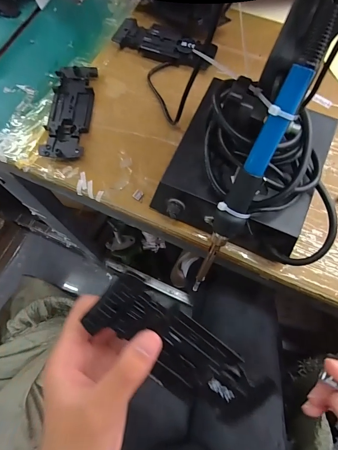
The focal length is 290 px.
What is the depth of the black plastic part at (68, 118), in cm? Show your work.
Opposite edges: (80, 66), (59, 159)
Real span ~ 10.8 cm
Span in pixels = sqrt((80 - 59)**2 + (159 - 66)**2) = 95 px
Distance from the camera = focal length * real span / span in pixels = 290 * 10.8 / 95 = 33.0 cm
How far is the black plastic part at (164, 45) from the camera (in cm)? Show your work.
Opposite edges: (119, 26), (213, 58)
Real span ~ 12.2 cm
Span in pixels = sqrt((213 - 119)**2 + (58 - 26)**2) = 99 px
Distance from the camera = focal length * real span / span in pixels = 290 * 12.2 / 99 = 35.7 cm
